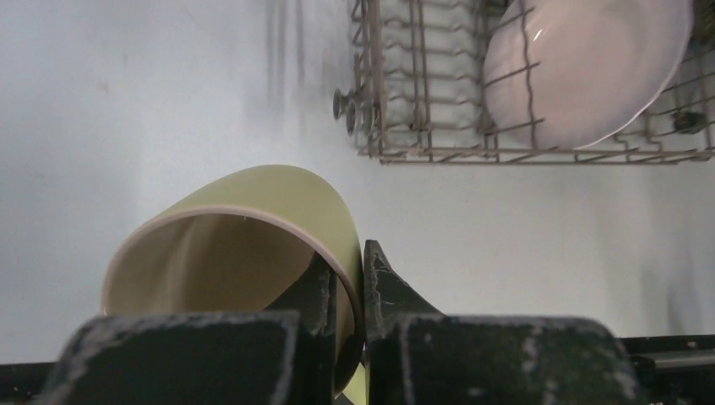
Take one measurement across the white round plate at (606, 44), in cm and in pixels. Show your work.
Real size: about 17.0 cm
Opposite edges: (485, 74), (673, 74)
Size in the image = 673 - 485 = 188 px
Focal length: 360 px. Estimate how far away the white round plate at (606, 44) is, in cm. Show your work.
Distance from the camera = focal length * real size / size in the image = 360 * 17.0 / 188 = 32.6 cm
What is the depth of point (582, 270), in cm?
44.6
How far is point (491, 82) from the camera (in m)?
0.407
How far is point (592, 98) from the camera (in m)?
0.335
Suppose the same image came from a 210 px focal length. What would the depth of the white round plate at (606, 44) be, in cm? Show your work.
Distance from the camera = focal length * real size / size in the image = 210 * 17.0 / 188 = 19.0 cm
